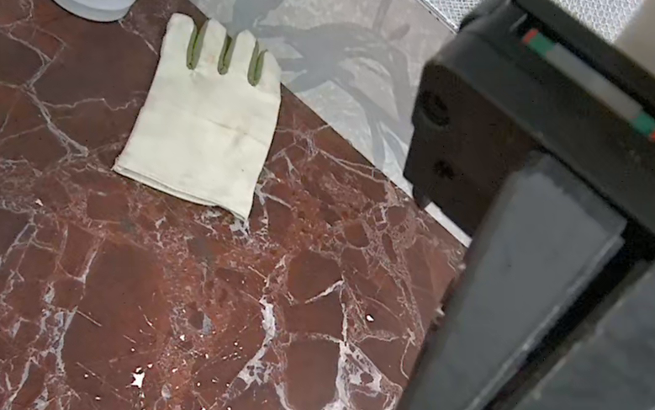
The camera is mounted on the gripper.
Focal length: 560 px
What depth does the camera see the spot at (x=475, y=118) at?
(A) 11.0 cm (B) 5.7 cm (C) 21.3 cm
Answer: A
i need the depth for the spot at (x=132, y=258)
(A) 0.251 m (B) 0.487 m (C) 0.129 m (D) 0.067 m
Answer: B
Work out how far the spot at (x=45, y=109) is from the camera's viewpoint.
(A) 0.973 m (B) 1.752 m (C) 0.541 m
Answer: C
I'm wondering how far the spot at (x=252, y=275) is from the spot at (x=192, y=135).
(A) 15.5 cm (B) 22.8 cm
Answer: A
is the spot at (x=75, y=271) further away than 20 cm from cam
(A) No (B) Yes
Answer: B
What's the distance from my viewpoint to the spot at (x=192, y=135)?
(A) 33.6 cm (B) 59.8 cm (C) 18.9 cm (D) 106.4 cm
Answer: B
